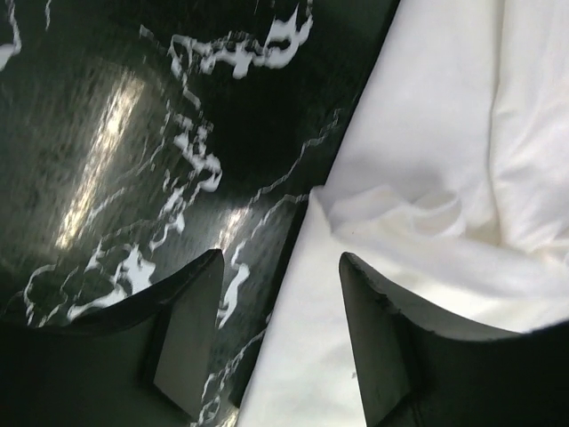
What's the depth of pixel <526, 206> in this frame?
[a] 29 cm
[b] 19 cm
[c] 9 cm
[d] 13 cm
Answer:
[b]
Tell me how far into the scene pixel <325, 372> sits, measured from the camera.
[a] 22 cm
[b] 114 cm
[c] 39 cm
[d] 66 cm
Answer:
[a]
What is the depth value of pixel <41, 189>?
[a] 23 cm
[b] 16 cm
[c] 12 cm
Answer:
[b]
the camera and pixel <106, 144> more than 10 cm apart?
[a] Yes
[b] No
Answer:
[a]
